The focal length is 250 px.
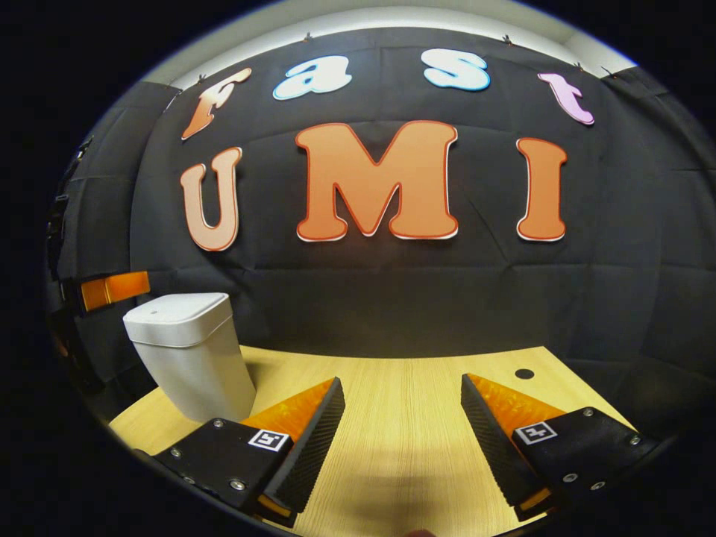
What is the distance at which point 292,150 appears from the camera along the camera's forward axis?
489 millimetres

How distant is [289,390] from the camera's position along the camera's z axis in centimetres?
49.1

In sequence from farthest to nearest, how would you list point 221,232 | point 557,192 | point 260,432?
point 221,232 > point 557,192 > point 260,432

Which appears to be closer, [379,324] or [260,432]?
[260,432]

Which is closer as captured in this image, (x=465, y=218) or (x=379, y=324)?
(x=465, y=218)

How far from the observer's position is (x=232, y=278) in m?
0.616

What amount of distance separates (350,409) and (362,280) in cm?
32.1

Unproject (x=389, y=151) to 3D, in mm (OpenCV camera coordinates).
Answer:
(59, -280, 461)

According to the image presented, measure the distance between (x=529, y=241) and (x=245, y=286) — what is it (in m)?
0.723

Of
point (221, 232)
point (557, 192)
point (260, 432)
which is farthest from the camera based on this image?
point (221, 232)

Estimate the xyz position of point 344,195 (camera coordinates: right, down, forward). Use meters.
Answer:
(-0.031, -0.176, 0.502)

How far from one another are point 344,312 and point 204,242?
1.492ft

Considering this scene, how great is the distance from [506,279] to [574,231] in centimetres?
25.0

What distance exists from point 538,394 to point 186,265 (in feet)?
3.329

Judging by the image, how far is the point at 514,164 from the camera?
1.391 feet

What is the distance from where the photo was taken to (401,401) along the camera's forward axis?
431 mm

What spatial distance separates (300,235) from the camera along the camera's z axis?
543mm

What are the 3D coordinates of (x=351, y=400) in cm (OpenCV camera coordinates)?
(-2.0, 31.3, 44.8)

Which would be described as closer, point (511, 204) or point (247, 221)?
point (511, 204)

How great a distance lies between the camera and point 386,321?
0.581m

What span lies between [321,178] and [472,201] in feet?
1.065

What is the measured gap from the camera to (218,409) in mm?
317

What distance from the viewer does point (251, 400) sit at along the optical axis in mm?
431
